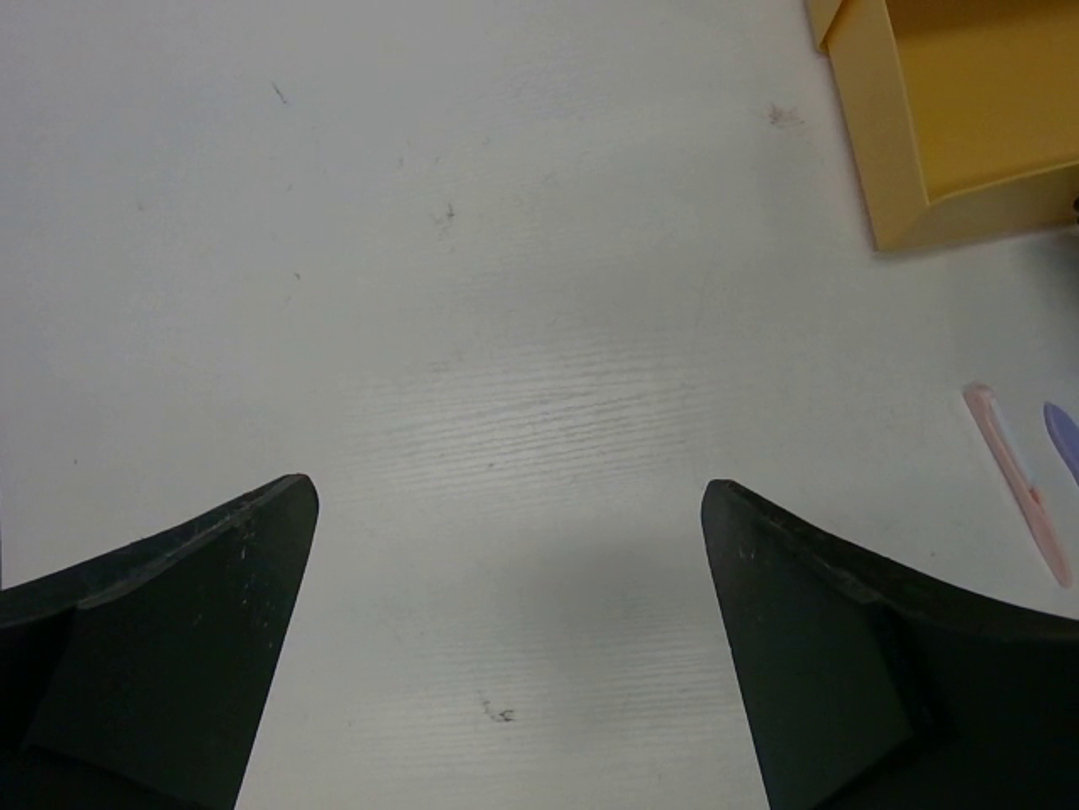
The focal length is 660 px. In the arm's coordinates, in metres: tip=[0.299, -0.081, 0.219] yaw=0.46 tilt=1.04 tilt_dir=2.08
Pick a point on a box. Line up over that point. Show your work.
Box: at (956, 88)
Where the gripper would land: (551, 506)
Offset right in the image: about 0.221 m
Offset up in the image: about 0.224 m
Image right, in the arm's axes = (cos(yaw), sin(yaw)) = (cos(0.46), sin(0.46)) = (0.896, 0.444)
Image up, in the arm's axes = (-sin(yaw), cos(yaw)) = (-0.444, 0.896)
Move = offset right * image right + offset up * image up = 0.221 * (0.896, 0.444) + 0.224 * (-0.444, 0.896) = (0.099, 0.299) m
Goal = tip + move = (0.299, -0.081) + (0.099, 0.299) = (0.398, 0.218) m
Length of the move = sqrt(0.099^2 + 0.299^2) = 0.315 m
Lined up already (within 0.02 m)? 0.315 >= 0.02, so no
